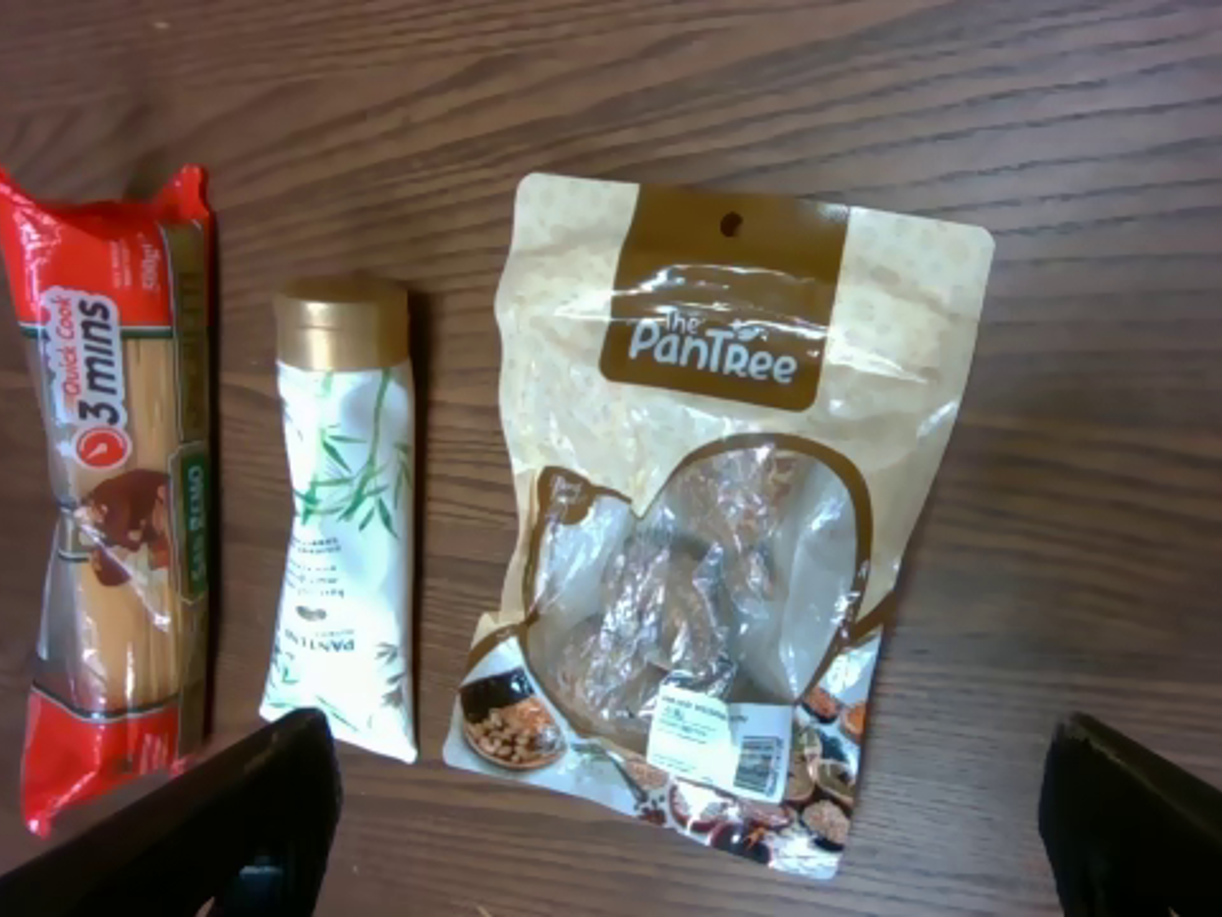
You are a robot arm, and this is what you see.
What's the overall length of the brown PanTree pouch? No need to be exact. 9 inches.
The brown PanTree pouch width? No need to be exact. 6 inches.
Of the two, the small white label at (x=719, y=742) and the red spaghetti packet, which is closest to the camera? The small white label.
